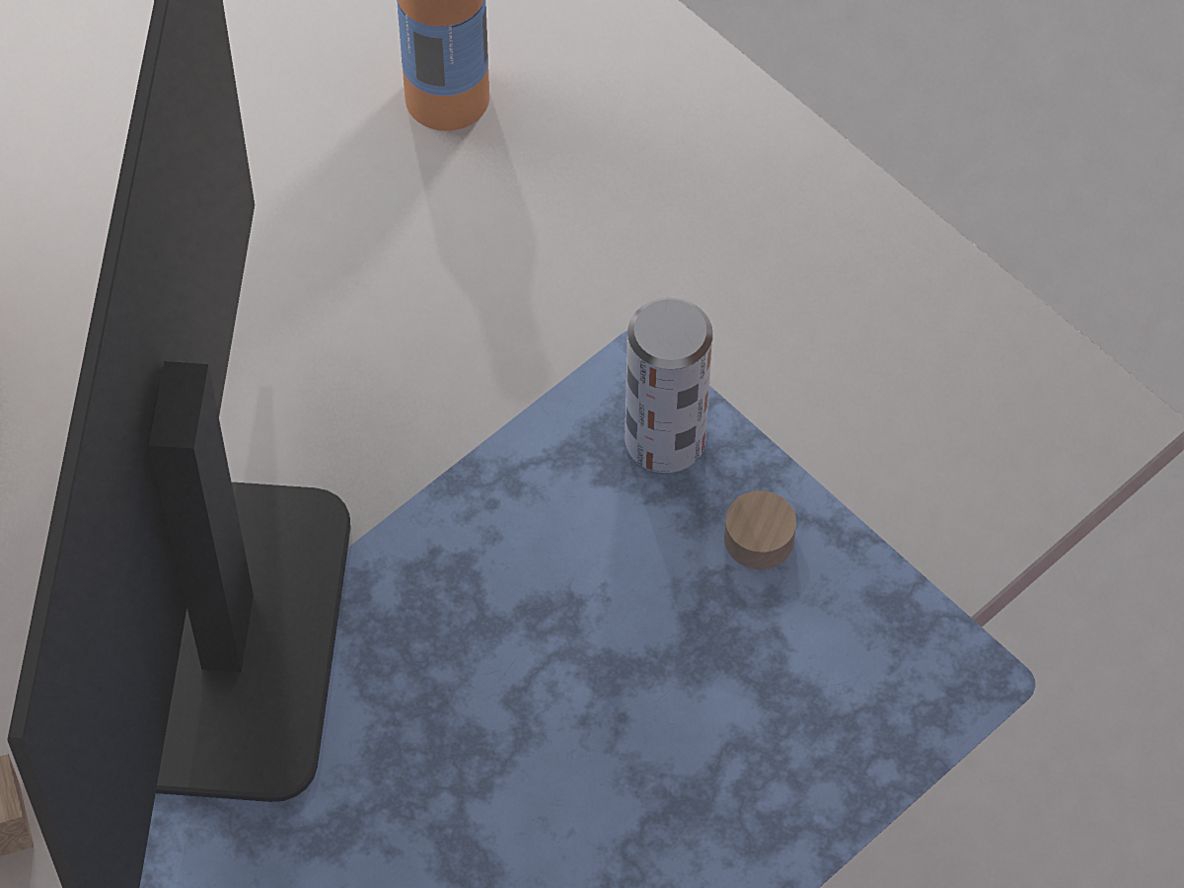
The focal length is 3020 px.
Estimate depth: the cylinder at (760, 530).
6.3 feet
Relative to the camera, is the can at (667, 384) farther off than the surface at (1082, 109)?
no
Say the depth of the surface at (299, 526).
6.4 feet
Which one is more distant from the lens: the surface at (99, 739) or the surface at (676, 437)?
the surface at (676, 437)
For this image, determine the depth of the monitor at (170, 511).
5.6 feet
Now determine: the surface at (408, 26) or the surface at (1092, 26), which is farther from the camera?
the surface at (1092, 26)
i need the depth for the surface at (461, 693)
6.2 feet
